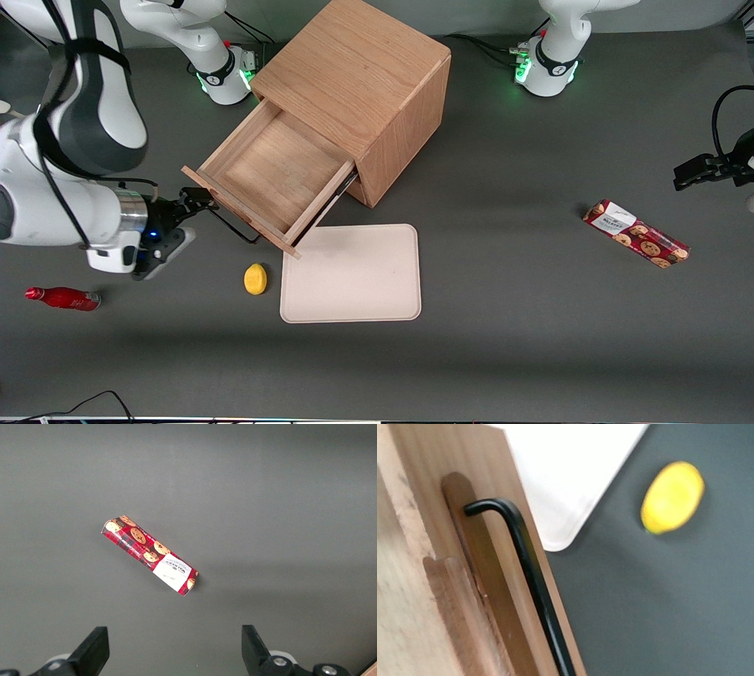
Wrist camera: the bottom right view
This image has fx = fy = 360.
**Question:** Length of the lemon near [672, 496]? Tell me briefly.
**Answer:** Looks like 8.6 centimeters.

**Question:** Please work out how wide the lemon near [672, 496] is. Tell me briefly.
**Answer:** About 5.5 centimeters, judging by the image.

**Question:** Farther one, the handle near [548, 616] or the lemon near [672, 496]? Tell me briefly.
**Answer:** That's the lemon.

